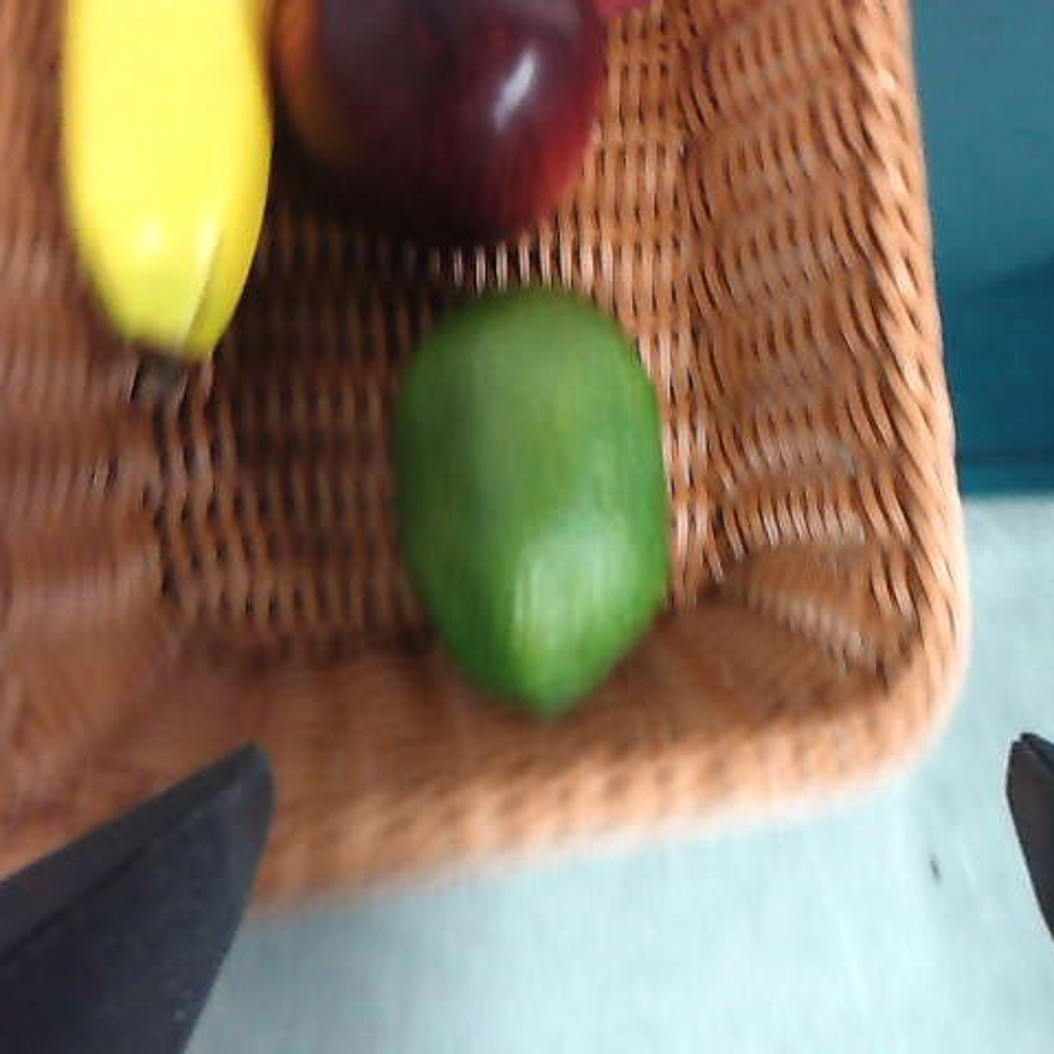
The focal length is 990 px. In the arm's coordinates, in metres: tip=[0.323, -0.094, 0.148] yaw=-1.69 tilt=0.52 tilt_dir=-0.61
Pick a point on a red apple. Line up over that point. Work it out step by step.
Red apple: at (449, 110)
Where the gripper would land: (549, 714)
Error right in the image ≈ -0.022 m
Error up in the image ≈ 0.112 m
Image right, in the arm's axes = (cos(yaw), sin(yaw)) = (cos(-1.69), sin(-1.69)) = (-0.119, -0.993)
Image up, in the arm's axes = (-sin(yaw), cos(yaw)) = (0.993, -0.119)
Move = error right × image right + error up × image up = -0.022 × (-0.119, -0.993) + 0.112 × (0.993, -0.119) = (0.114, 0.009) m
Goal = tip + move = (0.323, -0.094) + (0.114, 0.009) = (0.437, -0.085) m
Distance to move = √(0.114² + 0.009²) = 0.114 m
Lined up to begin with (within 0.02 m)? 0.114 ≥ 0.02, so no
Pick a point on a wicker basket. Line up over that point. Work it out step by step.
Wicker basket: at (167, 587)
Where the gripper would land: (549, 714)
Error right in the image ≈ -0.079 m
Error up in the image ≈ 0.027 m
Image right, in the arm's axes = (cos(yaw), sin(yaw)) = (cos(-1.69), sin(-1.69)) = (-0.119, -0.993)
Image up, in the arm's axes = (-sin(yaw), cos(yaw)) = (0.993, -0.119)
Move = error right × image right + error up × image up = -0.079 × (-0.119, -0.993) + 0.027 × (0.993, -0.119) = (0.036, 0.075) m
Goal = tip + move = (0.323, -0.094) + (0.036, 0.075) = (0.359, -0.019) m
Distance to move = √(0.036² + 0.075²) = 0.083 m
Lined up to begin with (within 0.02 m)? 0.083 ≥ 0.02, so no
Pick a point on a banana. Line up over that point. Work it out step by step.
Banana: at (167, 97)
Where the gripper would land: (549, 714)
Error right in the image ≈ -0.072 m
Error up in the image ≈ 0.116 m
Image right, in the arm's axes = (cos(yaw), sin(yaw)) = (cos(-1.69), sin(-1.69)) = (-0.119, -0.993)
Image up, in the arm's axes = (-sin(yaw), cos(yaw)) = (0.993, -0.119)
Move = error right × image right + error up × image up = -0.072 × (-0.119, -0.993) + 0.116 × (0.993, -0.119) = (0.124, 0.058) m
Goal = tip + move = (0.323, -0.094) + (0.124, 0.058) = (0.447, -0.036) m
Distance to move = √(0.124² + 0.058²) = 0.137 m
Lined up to begin with (within 0.02 m)? 0.137 ≥ 0.02, so no
